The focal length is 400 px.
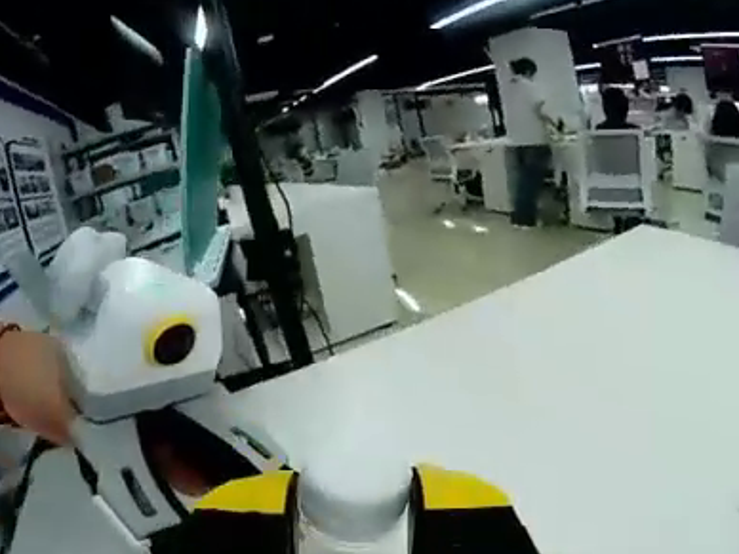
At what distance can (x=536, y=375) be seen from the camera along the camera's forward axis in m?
0.390

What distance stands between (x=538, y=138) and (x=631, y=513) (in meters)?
3.472

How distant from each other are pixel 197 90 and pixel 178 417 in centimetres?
34.7

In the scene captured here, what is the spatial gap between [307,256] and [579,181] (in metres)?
1.898

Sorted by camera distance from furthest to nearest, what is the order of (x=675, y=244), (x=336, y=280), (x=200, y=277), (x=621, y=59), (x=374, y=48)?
(x=374, y=48) > (x=621, y=59) > (x=336, y=280) > (x=675, y=244) > (x=200, y=277)

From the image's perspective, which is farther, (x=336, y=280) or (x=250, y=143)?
(x=336, y=280)

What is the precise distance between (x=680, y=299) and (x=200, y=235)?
2.159 feet

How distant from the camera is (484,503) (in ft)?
0.267

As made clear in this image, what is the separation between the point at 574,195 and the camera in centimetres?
312.6

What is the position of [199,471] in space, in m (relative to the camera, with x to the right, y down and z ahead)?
(-0.090, 0.104, 0.182)

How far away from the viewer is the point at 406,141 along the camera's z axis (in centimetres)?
523.5

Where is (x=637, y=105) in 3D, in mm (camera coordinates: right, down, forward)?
(2039, -1304, 2340)

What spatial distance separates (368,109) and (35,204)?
13.687ft

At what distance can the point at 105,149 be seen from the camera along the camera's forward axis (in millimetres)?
3695

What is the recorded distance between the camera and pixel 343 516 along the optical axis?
3.67 inches

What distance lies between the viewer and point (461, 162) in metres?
4.411

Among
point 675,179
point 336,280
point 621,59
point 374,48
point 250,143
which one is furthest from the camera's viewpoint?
point 374,48

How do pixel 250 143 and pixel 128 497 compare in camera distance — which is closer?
pixel 128 497

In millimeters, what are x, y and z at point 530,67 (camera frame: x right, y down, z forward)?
(1401, -1801, 2920)

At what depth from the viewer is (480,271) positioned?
106.91 inches

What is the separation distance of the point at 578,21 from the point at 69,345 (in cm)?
590.9

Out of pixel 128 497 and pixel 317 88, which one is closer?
pixel 128 497

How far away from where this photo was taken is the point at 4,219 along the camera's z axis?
2076mm
